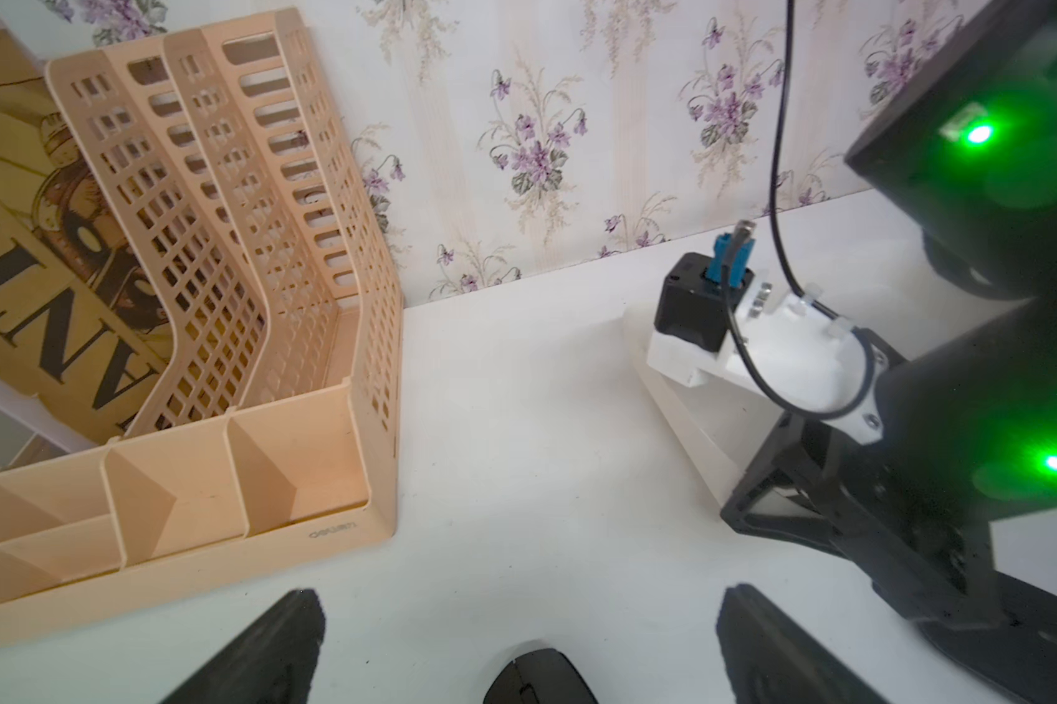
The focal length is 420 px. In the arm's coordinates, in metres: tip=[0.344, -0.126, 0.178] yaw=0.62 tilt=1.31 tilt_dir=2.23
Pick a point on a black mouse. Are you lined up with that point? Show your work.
Black mouse: at (539, 703)
Where the gripper would land, going straight down: below the image
Gap right in the image ≈ -0.014 m
Gap up in the image ≈ 0.013 m
Image right, in the arm's axes = (cos(yaw), sin(yaw)) = (cos(0.62), sin(0.62)) = (0.814, 0.581)
Image up, in the arm's axes = (-sin(yaw), cos(yaw)) = (-0.581, 0.814)
Move = gap right × image right + gap up × image up = -0.014 × (0.814, 0.581) + 0.013 × (-0.581, 0.814) = (-0.019, 0.002) m
Goal = tip + move = (0.344, -0.126) + (-0.019, 0.002) = (0.325, -0.124) m
Distance to move = √((-0.019)² + 0.002²) = 0.019 m
Lined up (within 0.02 m)? 0.019 < 0.02, so yes
